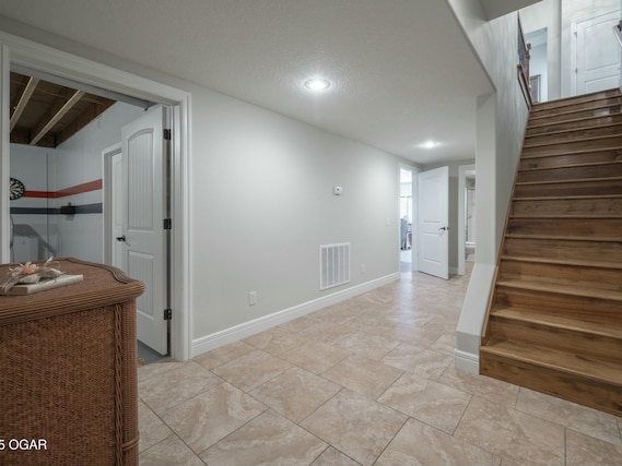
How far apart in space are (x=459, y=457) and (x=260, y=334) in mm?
1840

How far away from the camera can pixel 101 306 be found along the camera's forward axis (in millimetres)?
749

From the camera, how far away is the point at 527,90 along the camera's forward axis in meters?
4.19

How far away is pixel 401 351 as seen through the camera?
2.41 m

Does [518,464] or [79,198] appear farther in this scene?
[79,198]

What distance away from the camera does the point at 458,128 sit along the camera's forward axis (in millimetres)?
3511

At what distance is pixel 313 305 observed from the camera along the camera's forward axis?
344 cm

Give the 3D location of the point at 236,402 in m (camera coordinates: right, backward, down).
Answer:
(-0.43, -1.79, 0.99)

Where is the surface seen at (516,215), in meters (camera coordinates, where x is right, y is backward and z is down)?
(2.00, -2.94, -0.17)

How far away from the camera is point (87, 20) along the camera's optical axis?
162 cm

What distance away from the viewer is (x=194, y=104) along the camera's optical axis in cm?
236

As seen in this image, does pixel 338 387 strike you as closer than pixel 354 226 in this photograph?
Yes

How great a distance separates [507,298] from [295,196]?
2102 millimetres

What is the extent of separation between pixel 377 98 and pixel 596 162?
8.04 ft

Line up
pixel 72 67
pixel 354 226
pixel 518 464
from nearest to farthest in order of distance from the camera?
1. pixel 518 464
2. pixel 72 67
3. pixel 354 226

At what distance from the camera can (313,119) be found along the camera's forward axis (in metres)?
3.21

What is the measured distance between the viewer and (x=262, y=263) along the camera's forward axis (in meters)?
2.91

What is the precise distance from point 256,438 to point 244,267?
57.4 inches

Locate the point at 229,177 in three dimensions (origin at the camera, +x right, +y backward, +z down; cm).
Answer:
(-69, -260, -47)

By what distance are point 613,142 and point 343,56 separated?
328cm

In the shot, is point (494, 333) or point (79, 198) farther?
point (79, 198)

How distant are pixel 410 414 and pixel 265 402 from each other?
82 centimetres

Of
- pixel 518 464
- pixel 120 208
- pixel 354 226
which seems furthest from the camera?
pixel 354 226
